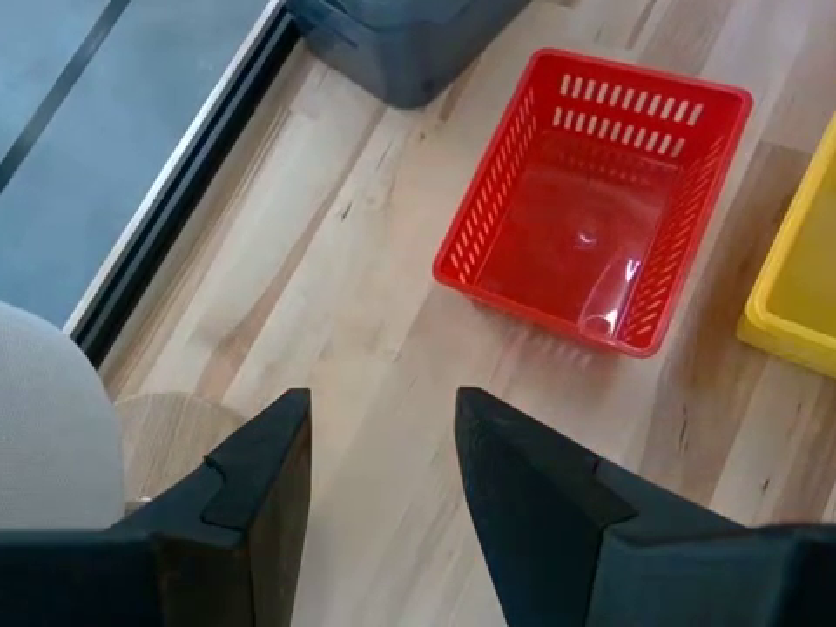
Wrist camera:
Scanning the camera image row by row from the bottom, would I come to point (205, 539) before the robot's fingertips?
Yes.

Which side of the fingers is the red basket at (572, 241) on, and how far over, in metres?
Close to 0.13 metres right.

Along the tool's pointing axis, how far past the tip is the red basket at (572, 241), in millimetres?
The red basket at (572, 241) is 235 millimetres ahead.

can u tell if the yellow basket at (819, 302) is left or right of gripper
Right.

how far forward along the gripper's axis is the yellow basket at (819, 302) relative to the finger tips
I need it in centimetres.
Around 18 centimetres forward.

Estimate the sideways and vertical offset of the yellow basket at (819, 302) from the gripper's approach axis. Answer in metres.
It's 0.24 metres right and 0.04 metres down.

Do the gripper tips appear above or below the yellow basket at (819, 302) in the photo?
In the photo, the gripper tips are below the yellow basket at (819, 302).

